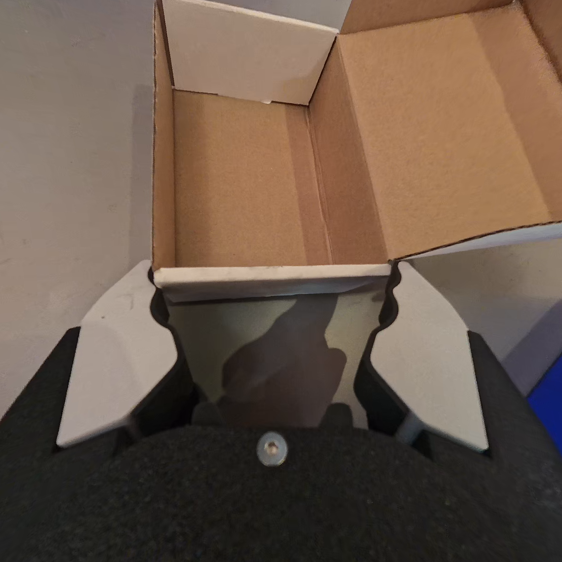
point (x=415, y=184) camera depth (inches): 5.1
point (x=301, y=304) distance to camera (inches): 6.4
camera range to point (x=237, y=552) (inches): 1.5
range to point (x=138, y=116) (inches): 6.5
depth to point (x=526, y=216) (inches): 4.8
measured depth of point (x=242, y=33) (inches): 5.6
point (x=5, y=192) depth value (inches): 5.2
